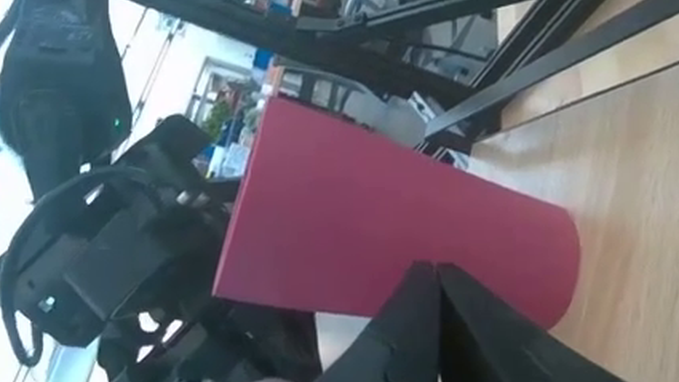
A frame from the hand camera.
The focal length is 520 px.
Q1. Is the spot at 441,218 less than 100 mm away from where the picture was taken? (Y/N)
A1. N

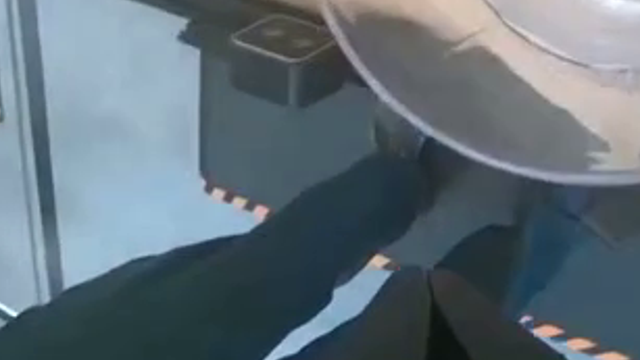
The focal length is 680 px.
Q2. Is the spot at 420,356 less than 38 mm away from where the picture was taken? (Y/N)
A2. N

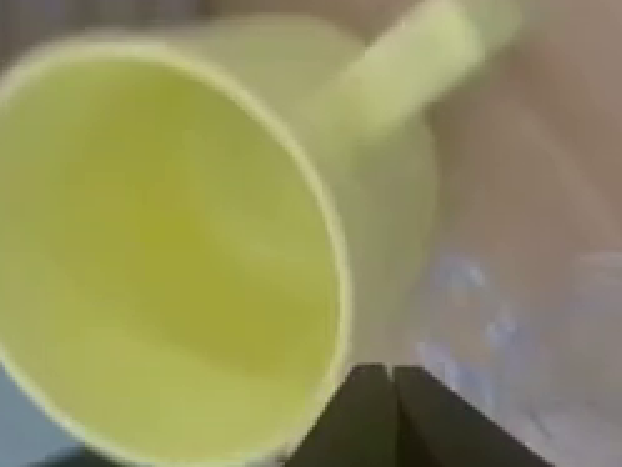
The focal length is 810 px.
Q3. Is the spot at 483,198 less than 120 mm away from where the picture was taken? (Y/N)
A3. N

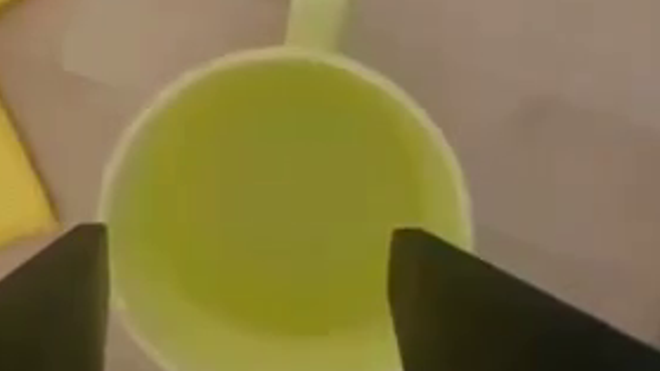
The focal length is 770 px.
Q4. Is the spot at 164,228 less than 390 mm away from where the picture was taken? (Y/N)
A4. Y

